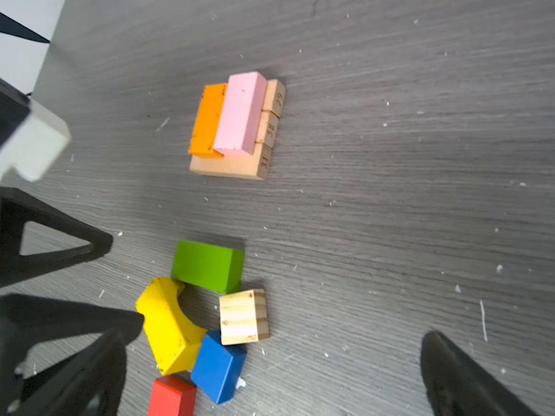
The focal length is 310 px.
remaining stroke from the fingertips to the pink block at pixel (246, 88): 18.2 centimetres
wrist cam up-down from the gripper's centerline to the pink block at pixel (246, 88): 2.9 centimetres up
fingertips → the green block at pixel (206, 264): 15.2 centimetres
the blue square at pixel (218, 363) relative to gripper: 3.4 centimetres left; 11.5 centimetres down; 6.9 centimetres forward
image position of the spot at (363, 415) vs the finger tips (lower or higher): lower
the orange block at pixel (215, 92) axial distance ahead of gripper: 20.1 centimetres
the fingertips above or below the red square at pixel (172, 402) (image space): above
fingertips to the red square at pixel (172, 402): 17.7 centimetres
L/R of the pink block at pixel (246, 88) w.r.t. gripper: left
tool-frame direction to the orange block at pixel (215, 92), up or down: up
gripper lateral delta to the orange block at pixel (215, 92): 4.5 centimetres left
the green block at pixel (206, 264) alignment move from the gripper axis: 4.8 centimetres left; 8.1 centimetres down
